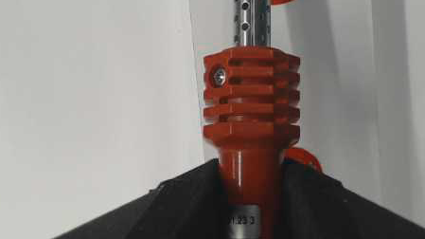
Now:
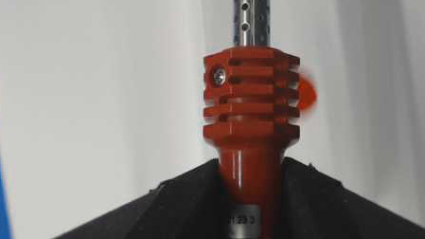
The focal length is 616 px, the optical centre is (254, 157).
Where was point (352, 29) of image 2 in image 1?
[361, 93]
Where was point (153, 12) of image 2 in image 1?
[143, 70]
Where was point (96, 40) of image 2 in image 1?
[80, 100]
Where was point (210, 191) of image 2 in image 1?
on the gripper
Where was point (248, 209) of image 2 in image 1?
moved
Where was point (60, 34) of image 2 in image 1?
[41, 93]
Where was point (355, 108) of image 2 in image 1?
[364, 180]
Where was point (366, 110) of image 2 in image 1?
[377, 181]
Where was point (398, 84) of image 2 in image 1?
[412, 148]
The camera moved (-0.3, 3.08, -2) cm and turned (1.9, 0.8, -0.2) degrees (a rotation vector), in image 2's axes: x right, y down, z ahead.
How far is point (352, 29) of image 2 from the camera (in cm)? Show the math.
Same point in image 1: (361, 93)
Lens distortion: small
Without the rotation = (361, 93) rotated by (-1.9, -0.8, 0.2) degrees = (352, 114)
Parallax in y = 114 − 29 = 85 px
Pixels from centre = 114 − 157 = -43 px
Depth = (focal length × move down − pixels from centre × move ahead) / parallax = (616 × 3.08 − (-43) × (-2)) / 85 = (1897.28 − 86) / 85 = 1811.28 / 85 = 21.3 cm
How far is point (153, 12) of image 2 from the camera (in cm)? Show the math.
Same point in image 1: (143, 70)
Lens distortion: small
Without the rotation = (143, 70) rotated by (-1.9, -0.8, 0.2) degrees = (135, 90)
Parallax in y = 90 − 12 = 78 px
Pixels from centre = 90 − 157 = -67 px
Depth = (focal length × move down − pixels from centre × move ahead) / parallax = (616 × 3.08 − (-67) × (-2)) / 78 = (1897.28 − 134) / 78 = 1763.28 / 78 = 22.6 cm
